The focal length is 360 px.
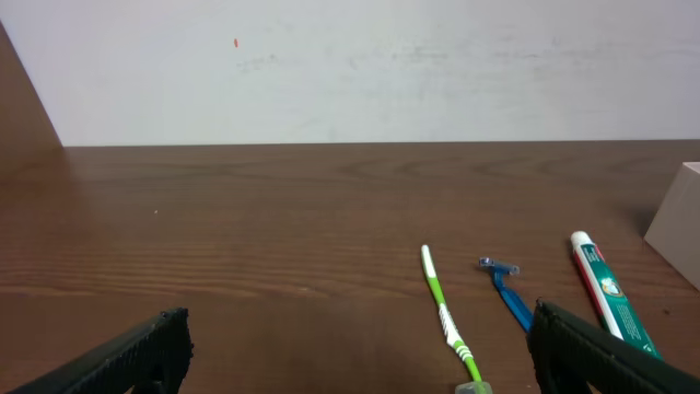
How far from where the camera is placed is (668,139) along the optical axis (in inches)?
23.65

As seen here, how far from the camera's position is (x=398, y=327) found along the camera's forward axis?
0.291 m

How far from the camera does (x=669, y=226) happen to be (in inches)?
13.35

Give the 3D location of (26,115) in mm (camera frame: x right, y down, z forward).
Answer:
(-533, -135, 575)

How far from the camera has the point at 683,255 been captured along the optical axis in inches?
12.87

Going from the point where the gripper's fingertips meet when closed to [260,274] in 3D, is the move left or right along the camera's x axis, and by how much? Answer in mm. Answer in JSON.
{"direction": "left", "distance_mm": 89}

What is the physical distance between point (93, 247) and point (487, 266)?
421mm

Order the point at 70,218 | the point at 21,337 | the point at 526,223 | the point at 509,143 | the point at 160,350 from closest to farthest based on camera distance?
the point at 160,350, the point at 21,337, the point at 526,223, the point at 70,218, the point at 509,143

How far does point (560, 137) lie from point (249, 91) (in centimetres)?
52.7

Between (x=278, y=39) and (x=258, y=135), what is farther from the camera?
(x=258, y=135)

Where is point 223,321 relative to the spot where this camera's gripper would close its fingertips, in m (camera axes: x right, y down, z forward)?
(-0.109, 0.071, 0.206)

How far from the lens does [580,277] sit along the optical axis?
1.089ft

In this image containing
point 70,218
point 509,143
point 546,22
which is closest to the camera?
point 70,218

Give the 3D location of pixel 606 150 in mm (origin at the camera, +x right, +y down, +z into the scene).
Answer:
(410, -76, 568)

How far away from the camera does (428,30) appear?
20.42 inches

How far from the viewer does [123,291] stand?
1.096 feet

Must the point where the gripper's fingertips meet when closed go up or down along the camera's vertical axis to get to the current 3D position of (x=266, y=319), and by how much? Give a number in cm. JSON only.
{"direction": "down", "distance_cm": 7.0}

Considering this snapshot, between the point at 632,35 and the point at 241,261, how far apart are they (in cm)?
62.6

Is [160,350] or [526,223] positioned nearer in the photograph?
[160,350]

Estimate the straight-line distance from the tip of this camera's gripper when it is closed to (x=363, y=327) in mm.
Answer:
210

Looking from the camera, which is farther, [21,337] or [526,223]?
[526,223]

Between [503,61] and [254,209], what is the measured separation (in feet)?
1.407

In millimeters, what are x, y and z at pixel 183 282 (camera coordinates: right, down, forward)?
(-164, 82, 342)

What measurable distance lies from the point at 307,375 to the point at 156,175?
1.375 feet

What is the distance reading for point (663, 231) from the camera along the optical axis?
34.9 cm

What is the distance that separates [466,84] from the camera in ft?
1.835

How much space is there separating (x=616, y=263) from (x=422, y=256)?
191 mm
